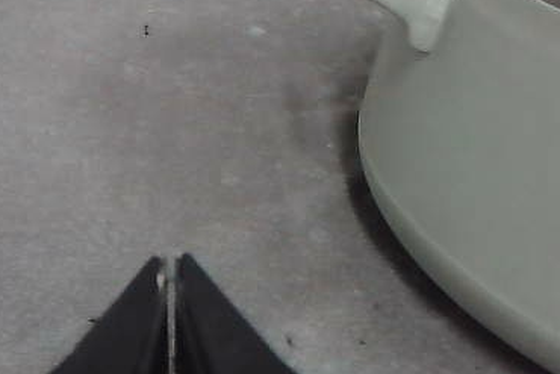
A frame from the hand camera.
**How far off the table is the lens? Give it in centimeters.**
~21.0 centimetres

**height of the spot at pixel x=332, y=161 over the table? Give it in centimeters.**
~0.0 centimetres

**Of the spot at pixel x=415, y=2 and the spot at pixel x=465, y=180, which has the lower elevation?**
the spot at pixel x=465, y=180

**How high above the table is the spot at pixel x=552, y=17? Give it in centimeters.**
~13.2 centimetres

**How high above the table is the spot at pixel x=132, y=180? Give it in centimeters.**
~0.0 centimetres

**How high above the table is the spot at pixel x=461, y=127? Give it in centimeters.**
~8.4 centimetres

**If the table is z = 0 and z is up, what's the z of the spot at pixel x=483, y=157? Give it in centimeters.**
~8.0 centimetres

